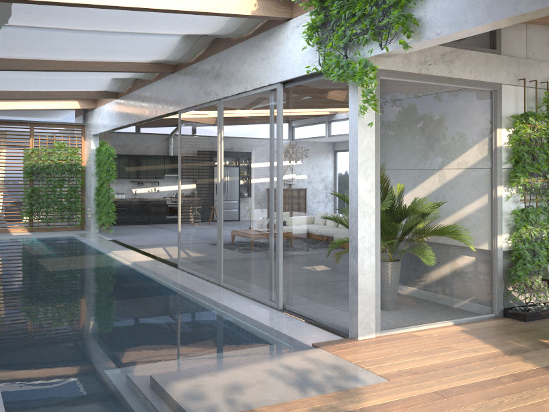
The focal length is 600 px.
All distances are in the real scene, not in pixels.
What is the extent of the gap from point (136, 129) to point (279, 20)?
541 inches

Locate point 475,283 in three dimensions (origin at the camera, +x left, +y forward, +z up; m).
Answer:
(-2.23, 6.63, -0.86)

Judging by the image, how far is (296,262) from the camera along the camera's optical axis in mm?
7038

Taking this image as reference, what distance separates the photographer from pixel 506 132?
22.2ft

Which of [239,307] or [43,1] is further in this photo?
[239,307]

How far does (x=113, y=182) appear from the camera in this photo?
64.8 ft

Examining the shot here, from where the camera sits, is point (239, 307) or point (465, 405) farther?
point (239, 307)

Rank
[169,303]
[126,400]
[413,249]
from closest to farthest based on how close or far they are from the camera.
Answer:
[126,400]
[413,249]
[169,303]

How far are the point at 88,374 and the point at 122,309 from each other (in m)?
2.46

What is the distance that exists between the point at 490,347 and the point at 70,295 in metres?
5.61

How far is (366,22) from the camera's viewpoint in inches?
209

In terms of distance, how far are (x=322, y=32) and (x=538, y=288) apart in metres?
3.83

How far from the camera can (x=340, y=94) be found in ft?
20.2

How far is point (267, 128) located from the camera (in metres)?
7.45

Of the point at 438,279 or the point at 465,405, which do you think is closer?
the point at 465,405

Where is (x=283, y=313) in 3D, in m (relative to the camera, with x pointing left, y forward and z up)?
(-0.10, 7.08, -1.27)

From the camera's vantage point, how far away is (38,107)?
51.5 ft

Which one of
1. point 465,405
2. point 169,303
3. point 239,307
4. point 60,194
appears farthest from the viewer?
point 60,194

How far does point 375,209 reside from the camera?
5903 millimetres

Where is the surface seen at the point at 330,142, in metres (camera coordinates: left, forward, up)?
(-0.60, 6.34, 0.67)

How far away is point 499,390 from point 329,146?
297 centimetres

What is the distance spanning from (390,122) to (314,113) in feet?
3.19

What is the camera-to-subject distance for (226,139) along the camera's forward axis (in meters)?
8.57
